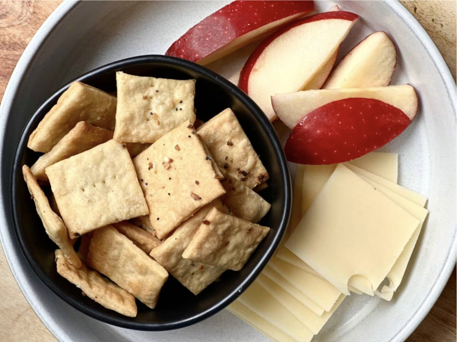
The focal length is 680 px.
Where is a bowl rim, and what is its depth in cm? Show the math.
Pixel: (256, 267)
Edge pixels: (35, 272), (270, 123)
Size in pixels = √((270 − 35)² + (272 − 123)²) = 278 px
Actual size ≈ 14.1 cm
Depth = focal length × actual size / size in pixels = 680 × 14.1 / 278 = 34.5 cm
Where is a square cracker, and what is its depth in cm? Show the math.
Pixel: (176, 178)
Edge pixels: (161, 239), (185, 121)
Size in pixels = √((185 − 161)² + (239 − 121)²) = 120 px
Actual size ≈ 5.9 cm
Depth = focal length × actual size / size in pixels = 680 × 5.9 / 120 = 33.4 cm
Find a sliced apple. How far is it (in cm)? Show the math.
Pixel: (324, 96)
Edge pixels: (273, 106), (416, 94)
Size in pixels = √((416 − 273)² + (106 − 94)²) = 144 px
Actual size ≈ 7.8 cm
Depth = focal length × actual size / size in pixels = 680 × 7.8 / 144 = 36.8 cm
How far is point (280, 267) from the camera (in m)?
0.387
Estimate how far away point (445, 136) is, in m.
0.374
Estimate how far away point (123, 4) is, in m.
0.387
